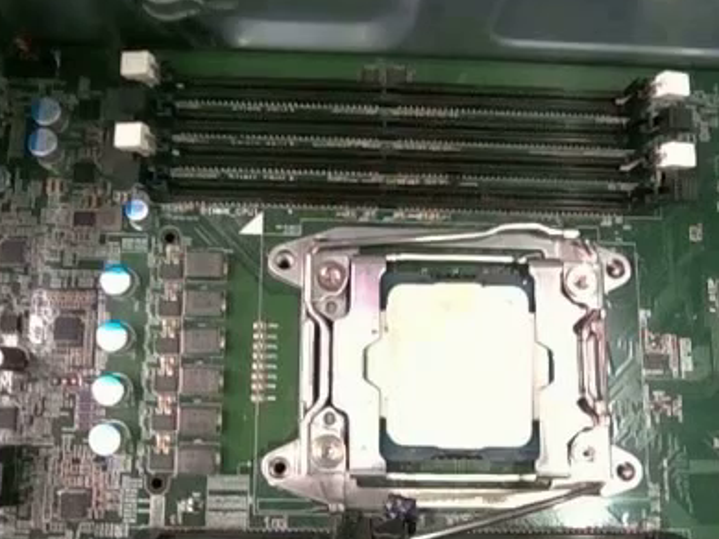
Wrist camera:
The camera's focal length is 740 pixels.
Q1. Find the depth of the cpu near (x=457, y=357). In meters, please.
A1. approx. 0.198 meters

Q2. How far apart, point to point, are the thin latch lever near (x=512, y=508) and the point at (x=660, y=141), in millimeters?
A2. approx. 110 millimeters

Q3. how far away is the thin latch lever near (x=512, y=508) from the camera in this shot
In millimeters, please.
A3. approx. 199 millimeters

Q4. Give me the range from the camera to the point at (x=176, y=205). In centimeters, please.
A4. approx. 20.6 centimeters

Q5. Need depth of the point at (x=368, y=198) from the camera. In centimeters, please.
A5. approx. 20.8 centimeters

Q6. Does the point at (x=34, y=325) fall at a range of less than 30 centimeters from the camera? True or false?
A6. true

